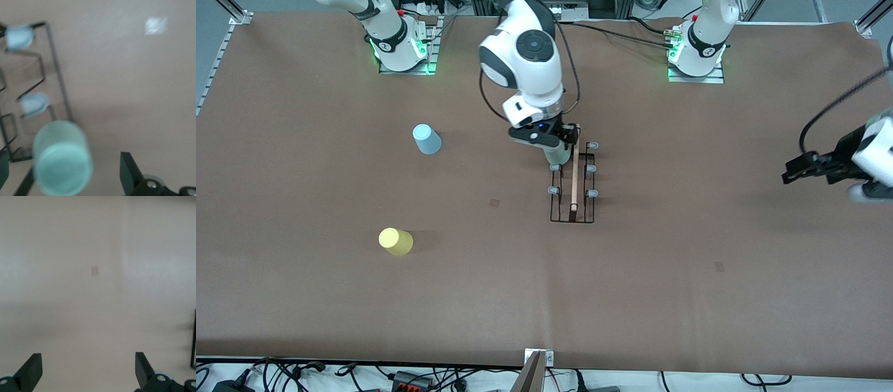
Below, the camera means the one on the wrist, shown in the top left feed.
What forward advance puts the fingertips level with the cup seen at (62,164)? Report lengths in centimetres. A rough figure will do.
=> 3 cm
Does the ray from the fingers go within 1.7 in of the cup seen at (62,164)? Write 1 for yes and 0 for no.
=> 1
